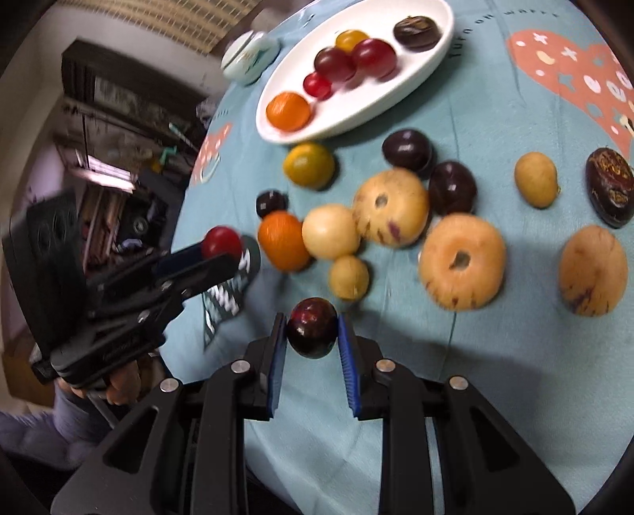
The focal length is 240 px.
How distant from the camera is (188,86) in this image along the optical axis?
1182 millimetres

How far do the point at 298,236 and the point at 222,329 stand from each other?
157mm

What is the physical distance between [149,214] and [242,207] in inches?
154.34

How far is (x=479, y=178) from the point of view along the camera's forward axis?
0.367 feet

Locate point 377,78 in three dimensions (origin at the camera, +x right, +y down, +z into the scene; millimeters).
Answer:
(57, -163, 170)

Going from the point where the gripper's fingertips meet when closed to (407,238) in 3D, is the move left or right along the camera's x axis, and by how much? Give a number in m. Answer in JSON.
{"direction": "right", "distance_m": 0.048}

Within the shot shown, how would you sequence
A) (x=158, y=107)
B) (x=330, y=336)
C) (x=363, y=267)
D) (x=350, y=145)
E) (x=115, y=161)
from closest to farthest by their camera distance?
(x=330, y=336)
(x=363, y=267)
(x=350, y=145)
(x=158, y=107)
(x=115, y=161)

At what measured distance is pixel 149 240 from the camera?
3377 millimetres

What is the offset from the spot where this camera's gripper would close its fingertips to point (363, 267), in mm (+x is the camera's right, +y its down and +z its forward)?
(28, -32, 14)

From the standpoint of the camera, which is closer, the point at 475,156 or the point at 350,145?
the point at 475,156

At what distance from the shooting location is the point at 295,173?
0.596 feet

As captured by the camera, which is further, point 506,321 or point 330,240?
point 330,240

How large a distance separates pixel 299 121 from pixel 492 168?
0.583 ft

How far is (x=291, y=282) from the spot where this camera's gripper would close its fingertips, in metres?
0.070

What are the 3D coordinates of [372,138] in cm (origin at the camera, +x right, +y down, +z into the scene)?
(4.5, -9.4, 16.9)

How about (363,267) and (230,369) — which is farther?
(363,267)

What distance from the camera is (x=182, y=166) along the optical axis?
2253mm

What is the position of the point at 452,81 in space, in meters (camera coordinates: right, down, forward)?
(0.105, -0.135, 0.124)

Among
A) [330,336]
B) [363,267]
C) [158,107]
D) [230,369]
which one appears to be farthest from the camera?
[158,107]

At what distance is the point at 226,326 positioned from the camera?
248 mm

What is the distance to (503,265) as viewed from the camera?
3.31 inches

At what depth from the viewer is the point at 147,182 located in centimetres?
169.3

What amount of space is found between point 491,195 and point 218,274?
0.557 feet

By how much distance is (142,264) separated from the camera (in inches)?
6.03

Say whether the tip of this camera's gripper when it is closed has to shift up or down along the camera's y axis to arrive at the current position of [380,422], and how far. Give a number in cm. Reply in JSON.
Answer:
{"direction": "down", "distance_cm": 6.2}

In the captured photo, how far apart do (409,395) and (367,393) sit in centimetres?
1.4

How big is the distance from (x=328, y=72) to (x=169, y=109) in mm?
1589
